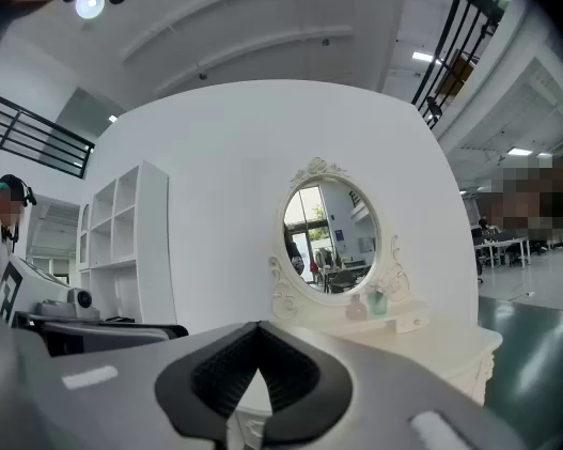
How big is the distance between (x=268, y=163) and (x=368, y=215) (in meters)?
0.57

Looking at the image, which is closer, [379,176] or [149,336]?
[149,336]

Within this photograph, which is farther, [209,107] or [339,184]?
[209,107]

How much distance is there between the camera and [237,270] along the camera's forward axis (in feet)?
2.54

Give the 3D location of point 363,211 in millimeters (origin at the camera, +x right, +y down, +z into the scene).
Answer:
(402, -72, 764)

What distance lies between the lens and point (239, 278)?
0.77 meters

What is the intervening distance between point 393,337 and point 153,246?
128.2 centimetres

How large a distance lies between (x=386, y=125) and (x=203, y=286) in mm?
1397

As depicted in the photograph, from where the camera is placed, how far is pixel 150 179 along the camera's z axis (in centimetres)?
82.8

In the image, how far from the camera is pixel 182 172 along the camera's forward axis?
975mm

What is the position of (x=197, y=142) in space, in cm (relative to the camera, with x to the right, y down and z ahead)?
(-57.7, -59.9, 99.8)

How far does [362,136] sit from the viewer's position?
0.81 metres

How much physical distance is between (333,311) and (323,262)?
0.748 ft

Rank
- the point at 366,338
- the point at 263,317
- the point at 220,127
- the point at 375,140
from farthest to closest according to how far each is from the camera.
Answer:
the point at 220,127, the point at 375,140, the point at 263,317, the point at 366,338

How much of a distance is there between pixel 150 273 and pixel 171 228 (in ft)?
1.08

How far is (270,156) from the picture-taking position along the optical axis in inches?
33.75

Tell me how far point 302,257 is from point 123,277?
4.536ft

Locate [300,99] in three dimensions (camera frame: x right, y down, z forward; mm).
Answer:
(140, -795, 914)

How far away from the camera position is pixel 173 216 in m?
0.92

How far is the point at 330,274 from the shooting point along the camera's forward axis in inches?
28.51

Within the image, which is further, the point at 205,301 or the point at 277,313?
the point at 205,301

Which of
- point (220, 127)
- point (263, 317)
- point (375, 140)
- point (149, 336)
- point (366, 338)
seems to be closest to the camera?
point (149, 336)

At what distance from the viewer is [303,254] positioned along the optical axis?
0.75 meters
